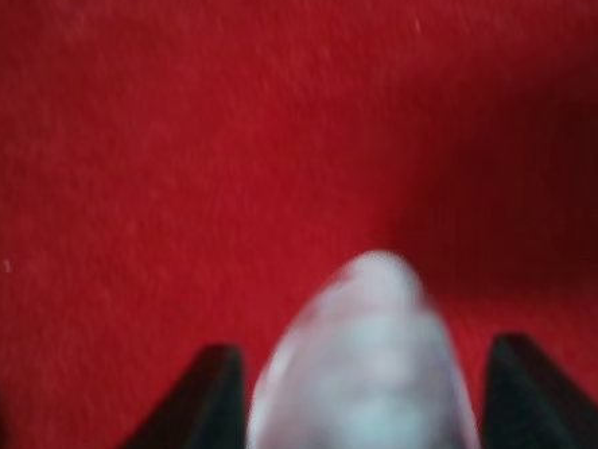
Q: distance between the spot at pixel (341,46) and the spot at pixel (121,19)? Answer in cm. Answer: 5.4
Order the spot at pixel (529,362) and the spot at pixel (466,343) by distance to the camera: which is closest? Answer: spot at pixel (529,362)
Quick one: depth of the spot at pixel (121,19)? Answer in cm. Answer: 19.8
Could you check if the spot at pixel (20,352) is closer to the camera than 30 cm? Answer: Yep.
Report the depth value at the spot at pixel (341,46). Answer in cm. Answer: 18.6
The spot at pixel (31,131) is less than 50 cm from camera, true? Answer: Yep.
